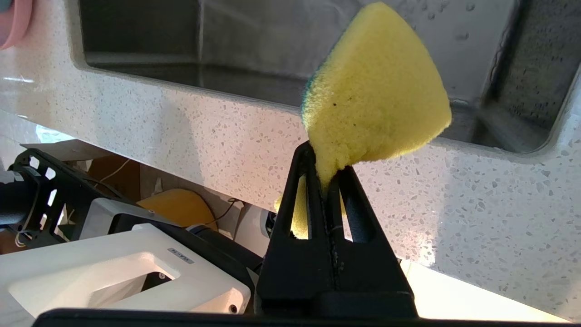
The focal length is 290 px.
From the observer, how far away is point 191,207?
1458 millimetres

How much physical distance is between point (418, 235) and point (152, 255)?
30.4 cm

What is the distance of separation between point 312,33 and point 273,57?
7.5cm

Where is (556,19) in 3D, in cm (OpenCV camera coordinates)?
(20.8, -11.2, 22.6)

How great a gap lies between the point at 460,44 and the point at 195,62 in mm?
433

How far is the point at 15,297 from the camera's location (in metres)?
0.22

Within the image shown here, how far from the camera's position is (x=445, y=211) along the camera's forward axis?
21.2cm

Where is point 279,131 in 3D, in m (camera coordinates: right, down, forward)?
(-0.010, -0.028, 0.261)

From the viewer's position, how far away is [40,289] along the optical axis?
243mm

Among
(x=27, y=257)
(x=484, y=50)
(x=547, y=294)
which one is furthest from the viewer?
(x=484, y=50)

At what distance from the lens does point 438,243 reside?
0.719ft

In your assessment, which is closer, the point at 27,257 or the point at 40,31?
the point at 27,257

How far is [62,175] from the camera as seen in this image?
1.590ft

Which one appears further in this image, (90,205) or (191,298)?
(90,205)

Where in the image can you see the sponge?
(377, 86)

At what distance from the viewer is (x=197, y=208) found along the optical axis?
58.26 inches

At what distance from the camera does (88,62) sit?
1.270 feet

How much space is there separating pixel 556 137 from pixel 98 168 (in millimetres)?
1735
